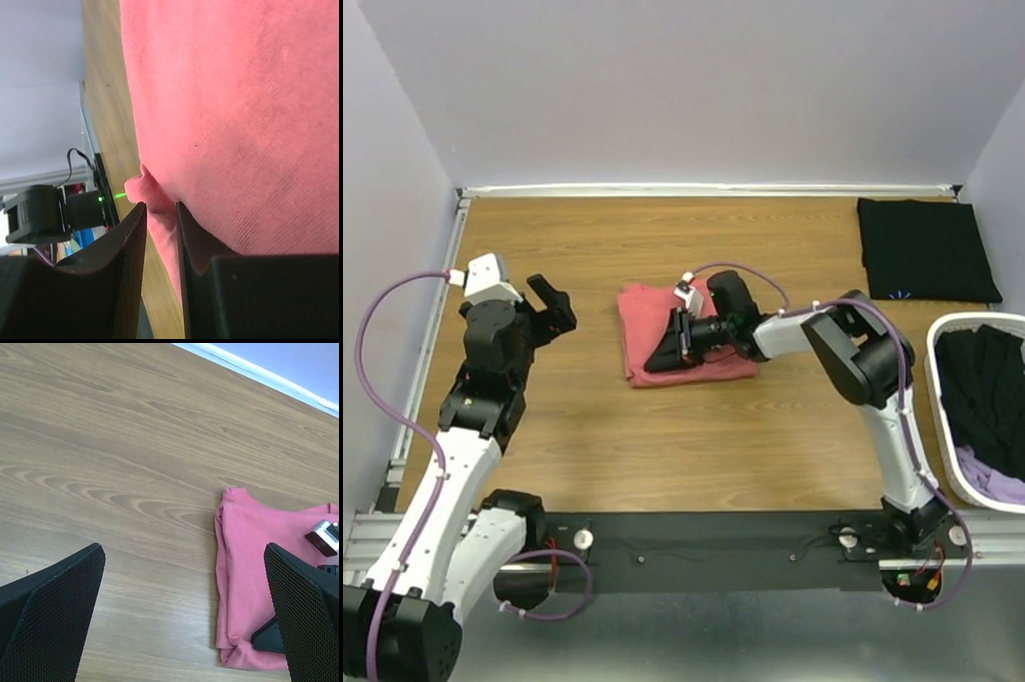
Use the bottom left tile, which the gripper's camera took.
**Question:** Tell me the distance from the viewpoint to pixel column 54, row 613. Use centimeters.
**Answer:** 10.3

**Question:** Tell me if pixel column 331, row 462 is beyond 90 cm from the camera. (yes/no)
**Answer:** no

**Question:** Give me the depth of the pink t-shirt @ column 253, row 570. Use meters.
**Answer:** 0.358

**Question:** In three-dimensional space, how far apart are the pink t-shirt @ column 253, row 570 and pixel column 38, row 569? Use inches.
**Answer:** 9.6

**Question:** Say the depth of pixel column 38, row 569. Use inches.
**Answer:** 12.7

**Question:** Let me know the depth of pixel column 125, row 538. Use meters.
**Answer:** 0.358

